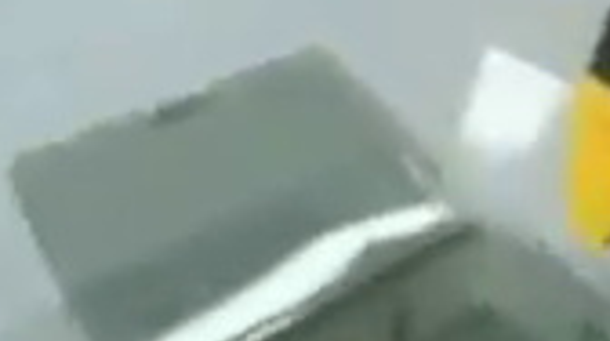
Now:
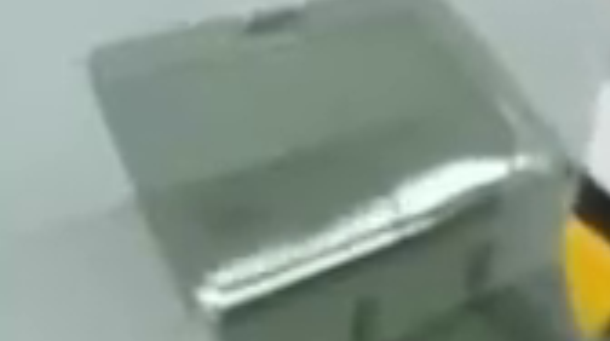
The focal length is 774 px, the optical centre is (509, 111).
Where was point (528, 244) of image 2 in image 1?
[444, 297]
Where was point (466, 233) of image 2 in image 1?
[384, 297]
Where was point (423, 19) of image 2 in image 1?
[327, 85]
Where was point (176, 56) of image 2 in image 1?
[89, 157]
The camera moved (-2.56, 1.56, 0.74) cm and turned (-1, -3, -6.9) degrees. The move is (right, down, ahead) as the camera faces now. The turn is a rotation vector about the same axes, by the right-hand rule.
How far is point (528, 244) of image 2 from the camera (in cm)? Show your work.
Match in image 1: (444, 297)
Lens distortion: small
Without the rotation = (444, 297) rotated by (1, 3, 6.9) degrees = (464, 275)
Shift in x = 464 − 528 = -64 px
Pixels from centre = 464 − 509 = -45 px
Depth = (focal length × move right − pixels from centre × move ahead) ÷ shift = (774 × (-2.56) − (-45) × 0.74) ÷ (-64) = (-1981.44 − (-33.3)) ÷ (-64) = -1948.14 ÷ (-64) = 30.4 cm
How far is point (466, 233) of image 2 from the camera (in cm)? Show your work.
Match in image 1: (384, 297)
Lens distortion: too large to triangulate
Depth ≈ 27.4 cm
